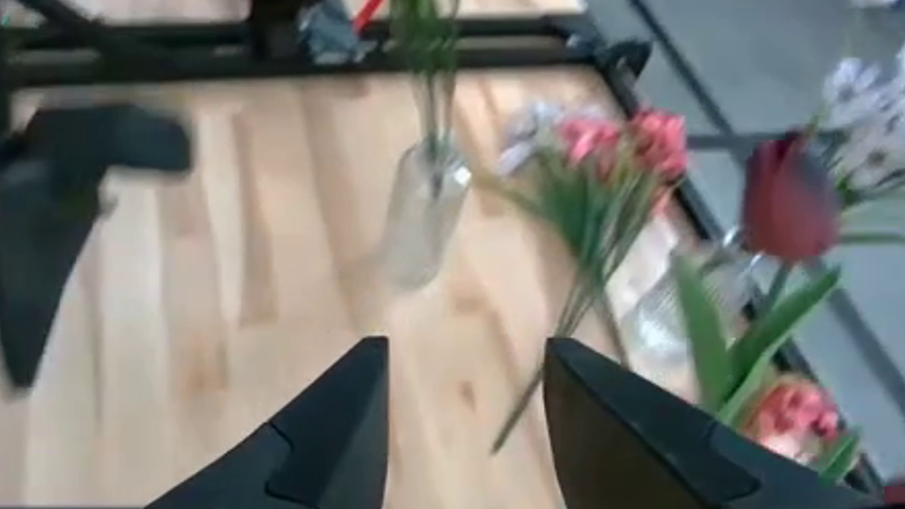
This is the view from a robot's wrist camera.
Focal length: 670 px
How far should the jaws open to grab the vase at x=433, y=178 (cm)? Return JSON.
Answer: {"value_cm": 5.1}
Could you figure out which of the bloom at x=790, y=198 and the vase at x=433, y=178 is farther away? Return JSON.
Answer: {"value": "vase"}
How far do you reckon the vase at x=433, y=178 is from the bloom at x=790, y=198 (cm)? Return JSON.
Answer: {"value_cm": 27.3}
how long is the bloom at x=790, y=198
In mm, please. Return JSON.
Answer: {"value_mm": 46}
